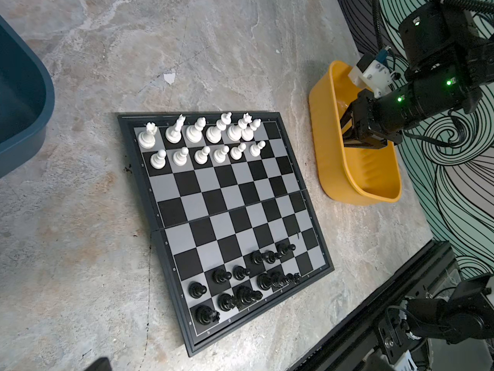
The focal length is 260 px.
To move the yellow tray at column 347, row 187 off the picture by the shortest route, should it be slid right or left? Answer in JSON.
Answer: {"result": "right"}
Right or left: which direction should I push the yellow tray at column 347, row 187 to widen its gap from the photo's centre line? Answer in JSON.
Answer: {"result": "right"}
